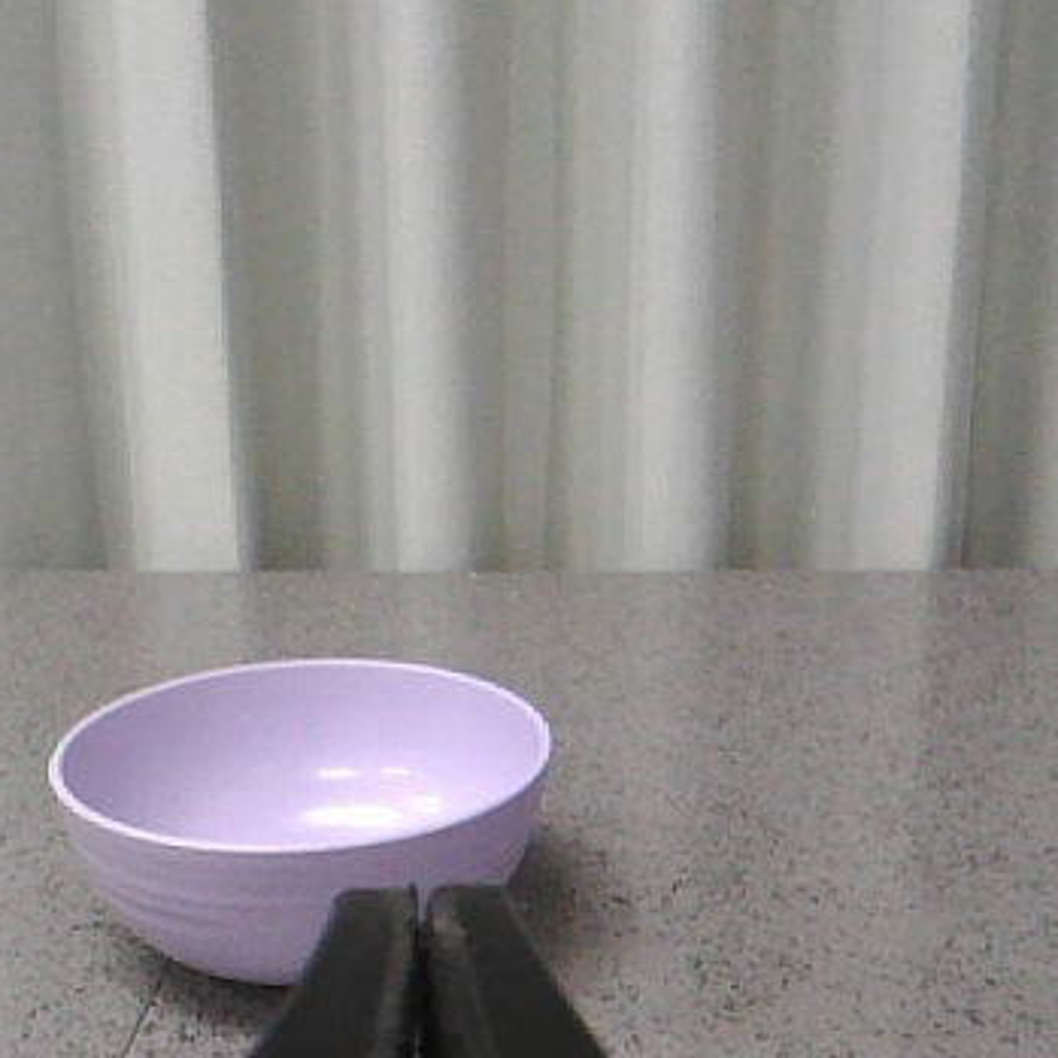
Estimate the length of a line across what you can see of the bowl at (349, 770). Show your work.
Actual size ≈ 12.8 cm
Edge pixels: (101, 888), (513, 694)
Size in pixels = √((513 - 101)² + (888 - 694)²) = 455 px
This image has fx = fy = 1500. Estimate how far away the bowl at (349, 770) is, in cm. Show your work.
Depth = focal length × actual size / size in pixels = 1500 × 12.8 / 455 = 42.2 cm
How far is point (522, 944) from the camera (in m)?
0.11
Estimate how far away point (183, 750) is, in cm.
44.6
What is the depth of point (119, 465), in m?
0.82
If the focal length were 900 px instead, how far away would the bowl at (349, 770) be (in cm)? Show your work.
Depth = focal length × actual size / size in pixels = 900 × 12.8 / 455 = 25.3 cm
